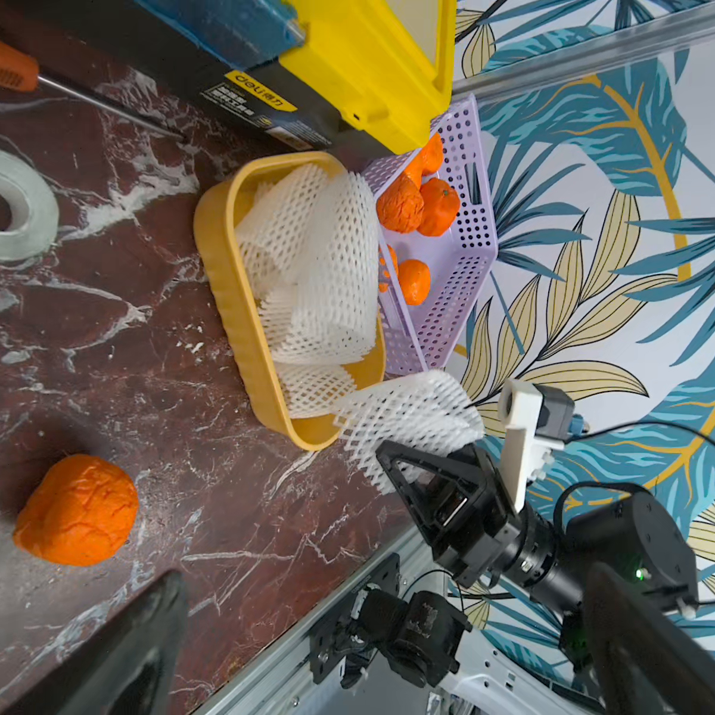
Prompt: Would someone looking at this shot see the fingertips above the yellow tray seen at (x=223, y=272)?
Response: no

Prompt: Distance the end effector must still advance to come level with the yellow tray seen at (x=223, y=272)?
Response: 24.6 cm

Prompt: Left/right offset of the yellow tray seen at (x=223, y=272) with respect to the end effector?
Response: left: 12.6 cm

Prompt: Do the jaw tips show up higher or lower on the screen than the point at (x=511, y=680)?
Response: higher

